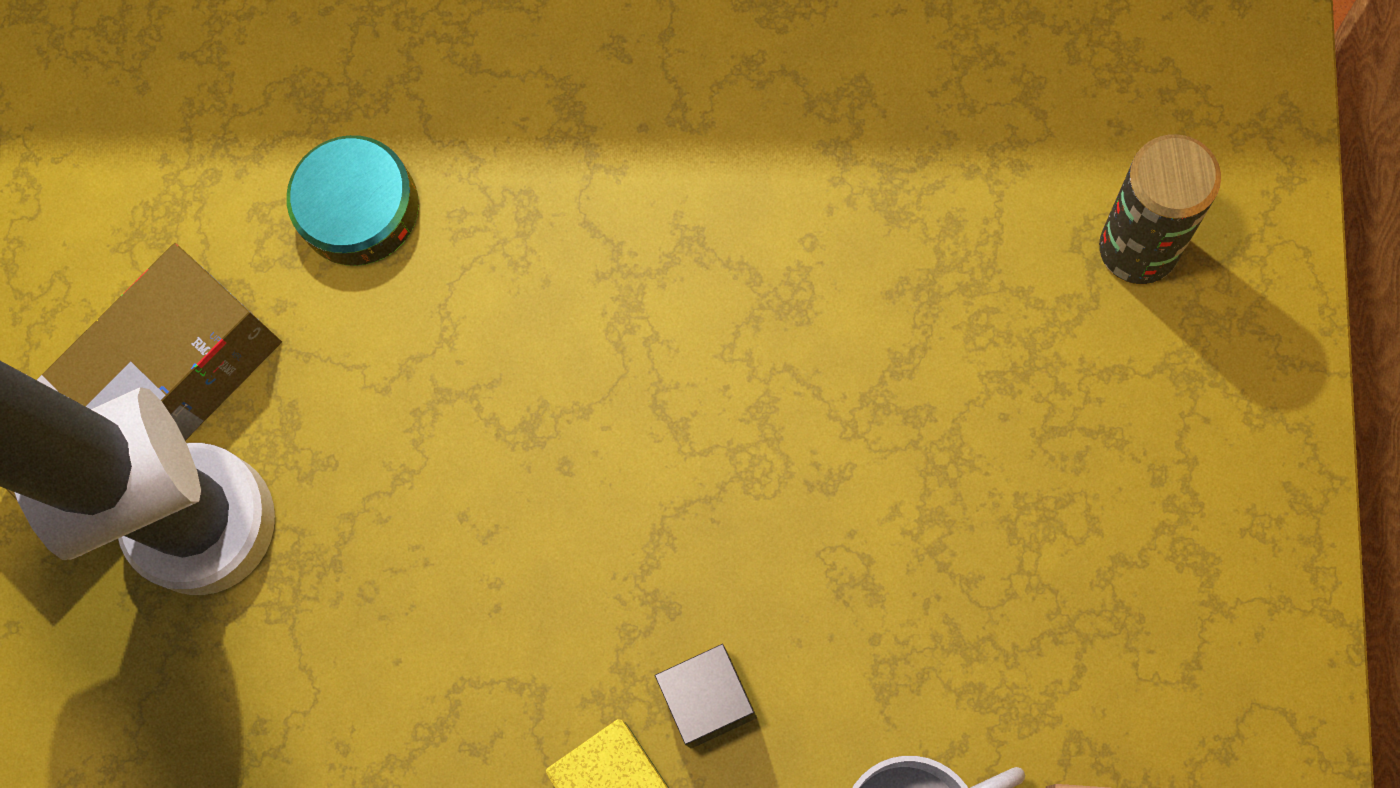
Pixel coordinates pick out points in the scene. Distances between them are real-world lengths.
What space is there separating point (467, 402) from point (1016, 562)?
1.236ft

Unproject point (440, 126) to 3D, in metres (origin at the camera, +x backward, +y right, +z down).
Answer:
(-1.212, -0.182, -0.188)

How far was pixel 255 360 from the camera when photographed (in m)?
1.167

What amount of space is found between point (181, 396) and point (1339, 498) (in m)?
0.746

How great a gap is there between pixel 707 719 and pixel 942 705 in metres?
0.152

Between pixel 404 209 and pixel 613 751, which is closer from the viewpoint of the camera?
pixel 613 751

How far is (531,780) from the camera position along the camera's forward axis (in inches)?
43.06

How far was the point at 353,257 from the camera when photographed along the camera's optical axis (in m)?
1.170

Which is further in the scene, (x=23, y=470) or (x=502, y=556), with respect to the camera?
(x=502, y=556)

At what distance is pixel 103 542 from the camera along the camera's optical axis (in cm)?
98.9

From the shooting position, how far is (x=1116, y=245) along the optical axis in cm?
110.4

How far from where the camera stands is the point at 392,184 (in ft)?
3.825

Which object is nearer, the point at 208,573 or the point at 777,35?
the point at 208,573

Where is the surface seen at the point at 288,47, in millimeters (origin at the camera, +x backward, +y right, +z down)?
(-1237, -295, -248)

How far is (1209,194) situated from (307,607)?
625 mm

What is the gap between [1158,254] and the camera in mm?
1083

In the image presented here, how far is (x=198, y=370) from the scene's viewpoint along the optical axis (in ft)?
3.653
